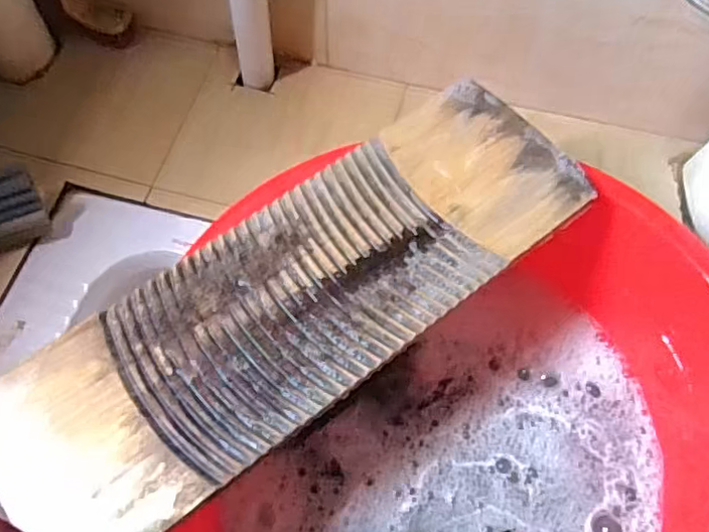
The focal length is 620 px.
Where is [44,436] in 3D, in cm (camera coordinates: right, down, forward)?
(-24.9, 13.8, 49.8)

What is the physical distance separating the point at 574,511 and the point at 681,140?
53.5 centimetres

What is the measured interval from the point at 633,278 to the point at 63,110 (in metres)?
0.799

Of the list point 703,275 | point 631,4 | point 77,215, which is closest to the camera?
point 703,275

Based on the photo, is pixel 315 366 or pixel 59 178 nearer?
pixel 315 366

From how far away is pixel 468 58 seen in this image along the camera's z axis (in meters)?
0.894

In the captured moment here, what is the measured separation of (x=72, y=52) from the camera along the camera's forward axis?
957mm

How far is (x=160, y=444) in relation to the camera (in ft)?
1.631

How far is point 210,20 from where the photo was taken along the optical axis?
3.165ft

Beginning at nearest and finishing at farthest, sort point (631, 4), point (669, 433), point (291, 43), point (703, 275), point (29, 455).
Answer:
point (29, 455), point (703, 275), point (669, 433), point (631, 4), point (291, 43)

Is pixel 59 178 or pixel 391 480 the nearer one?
pixel 391 480

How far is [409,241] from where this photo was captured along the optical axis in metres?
0.590

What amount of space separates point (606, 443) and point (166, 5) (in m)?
0.847

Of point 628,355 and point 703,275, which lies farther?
point 628,355

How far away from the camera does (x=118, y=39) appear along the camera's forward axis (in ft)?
3.137

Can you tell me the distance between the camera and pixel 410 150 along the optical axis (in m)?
0.634

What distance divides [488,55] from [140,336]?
61.7 centimetres

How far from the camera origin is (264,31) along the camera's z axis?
2.826ft

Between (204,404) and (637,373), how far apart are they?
517 mm

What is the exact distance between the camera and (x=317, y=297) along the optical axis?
564mm

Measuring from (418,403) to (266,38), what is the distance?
21.25 inches

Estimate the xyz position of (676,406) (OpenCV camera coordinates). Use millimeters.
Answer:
(355, 155, 681)

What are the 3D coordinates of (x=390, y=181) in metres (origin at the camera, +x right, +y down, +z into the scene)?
(0.036, -0.083, 0.619)
